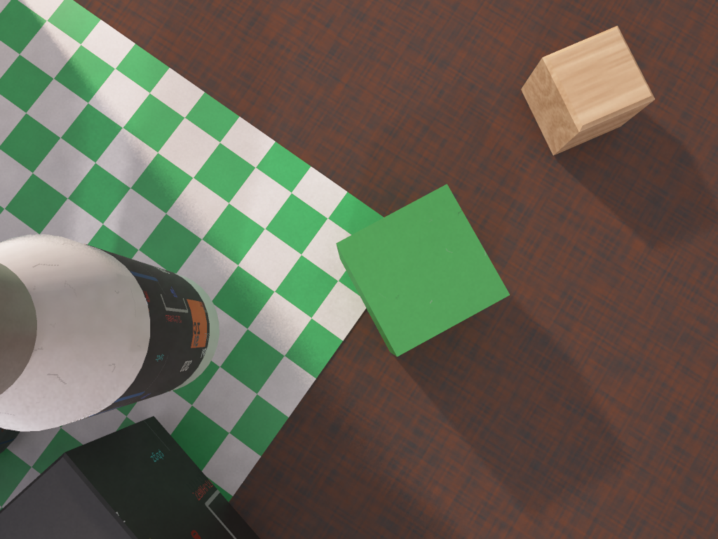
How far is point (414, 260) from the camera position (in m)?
0.186

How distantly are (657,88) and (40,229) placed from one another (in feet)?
0.837

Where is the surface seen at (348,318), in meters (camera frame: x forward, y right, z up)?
(0.225, -0.004, -0.019)

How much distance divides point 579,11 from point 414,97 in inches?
3.08

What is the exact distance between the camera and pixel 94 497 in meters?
0.151

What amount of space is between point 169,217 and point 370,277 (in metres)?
0.094

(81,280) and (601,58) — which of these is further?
(601,58)

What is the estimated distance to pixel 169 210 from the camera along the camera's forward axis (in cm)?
23.0

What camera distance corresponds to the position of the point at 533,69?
23.7 centimetres

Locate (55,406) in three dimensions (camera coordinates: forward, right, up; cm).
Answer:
(12.7, -6.7, -3.0)

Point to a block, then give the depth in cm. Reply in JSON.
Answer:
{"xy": [421, 271], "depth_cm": 18.6}

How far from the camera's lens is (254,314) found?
0.225 meters

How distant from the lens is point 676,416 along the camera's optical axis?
0.222 meters

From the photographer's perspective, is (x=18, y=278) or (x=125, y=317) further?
(x=125, y=317)

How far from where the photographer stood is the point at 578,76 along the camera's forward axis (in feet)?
0.672

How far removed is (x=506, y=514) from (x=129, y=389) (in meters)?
0.147

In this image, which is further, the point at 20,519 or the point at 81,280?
the point at 20,519

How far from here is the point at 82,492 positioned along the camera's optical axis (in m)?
0.152
